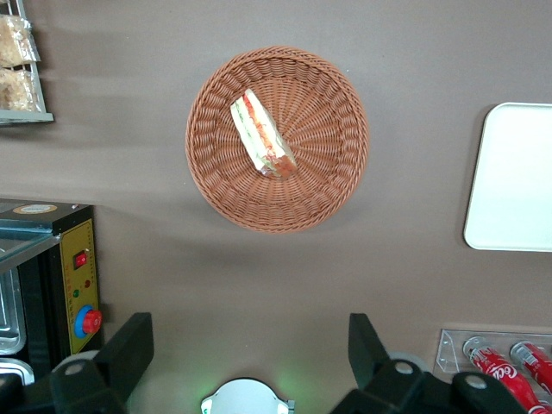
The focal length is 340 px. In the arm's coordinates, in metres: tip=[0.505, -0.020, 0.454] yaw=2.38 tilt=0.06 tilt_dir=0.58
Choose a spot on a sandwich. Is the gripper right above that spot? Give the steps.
Sandwich: pixel (262, 134)
Where the gripper would land: (273, 184)
Gap right in the image: about -0.013 m
Gap up in the image: about 0.089 m
Image right, in the arm's axes = (cos(yaw), sin(yaw)) = (cos(2.38), sin(2.38)) = (-0.724, 0.690)
Image up, in the arm's axes = (-sin(yaw), cos(yaw)) = (-0.690, -0.724)
Move = gap right * image right + gap up * image up = -0.013 * (-0.724, 0.690) + 0.089 * (-0.690, -0.724) = (-0.052, -0.073) m
New position = tip + move = (0.505, -0.020) + (-0.052, -0.073) = (0.453, -0.093) m
Distance to move = sqrt((-0.052)^2 + (-0.073)^2) = 0.090 m
Lined up (within 0.02 m)? 0.090 >= 0.02, so no
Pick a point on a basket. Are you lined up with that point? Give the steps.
Basket: pixel (206, 173)
Where the gripper would land: (273, 184)
Gap right in the image: about -0.113 m
Gap up in the image: about 0.024 m
Image right, in the arm's axes = (cos(yaw), sin(yaw)) = (cos(2.38), sin(2.38)) = (-0.724, 0.690)
Image up, in the arm's axes = (-sin(yaw), cos(yaw)) = (-0.690, -0.724)
Move = gap right * image right + gap up * image up = -0.113 * (-0.724, 0.690) + 0.024 * (-0.690, -0.724) = (0.065, -0.095) m
New position = tip + move = (0.505, -0.020) + (0.065, -0.095) = (0.570, -0.115) m
Distance to move = sqrt(0.065^2 + (-0.095)^2) = 0.115 m
Lined up (within 0.02 m)? 0.115 >= 0.02, so no
